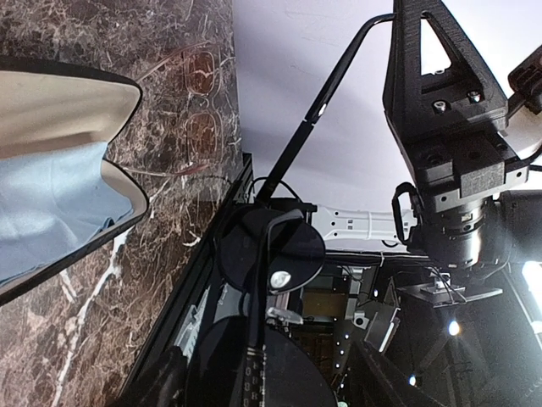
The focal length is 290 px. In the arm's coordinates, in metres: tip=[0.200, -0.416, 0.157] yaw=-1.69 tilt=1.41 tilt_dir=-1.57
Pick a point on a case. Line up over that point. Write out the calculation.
Case: at (57, 105)
Going straight down, the gripper lands at: (233, 354)
Offset right in the image ≈ 0.039 m (measured in the arm's xy plane; from this camera angle, the point appears left of the landing spot)
Offset up in the image ≈ 0.095 m
Image right, in the arm's axes = (cos(yaw), sin(yaw)) = (cos(-1.69), sin(-1.69)) = (-0.119, -0.993)
Image up, in the arm's axes = (-sin(yaw), cos(yaw)) = (0.993, -0.119)
Move = offset right × image right + offset up × image up = 0.039 × (-0.119, -0.993) + 0.095 × (0.993, -0.119) = (0.090, -0.050) m
Target = tip + move = (0.200, -0.416) + (0.090, -0.050) = (0.290, -0.466) m
Distance to move = √(0.090² + (-0.050)²) = 0.103 m
Lined up to begin with (within 0.02 m)? 0.103 ≥ 0.02, so no
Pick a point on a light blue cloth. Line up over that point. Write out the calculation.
Light blue cloth: at (57, 203)
Going straight down, the gripper lands at: (233, 354)
Offset right in the image ≈ 0.034 m (measured in the arm's xy plane; from this camera angle, the point appears left of the landing spot)
Offset up in the image ≈ 0.043 m
Image right, in the arm's axes = (cos(yaw), sin(yaw)) = (cos(-1.69), sin(-1.69)) = (-0.119, -0.993)
Image up, in the arm's axes = (-sin(yaw), cos(yaw)) = (0.993, -0.119)
Move = offset right × image right + offset up × image up = 0.034 × (-0.119, -0.993) + 0.043 × (0.993, -0.119) = (0.039, -0.039) m
Target = tip + move = (0.200, -0.416) + (0.039, -0.039) = (0.239, -0.455) m
Distance to move = √(0.039² + (-0.039)²) = 0.055 m
Lined up to begin with (within 0.02 m)? 0.055 ≥ 0.02, so no
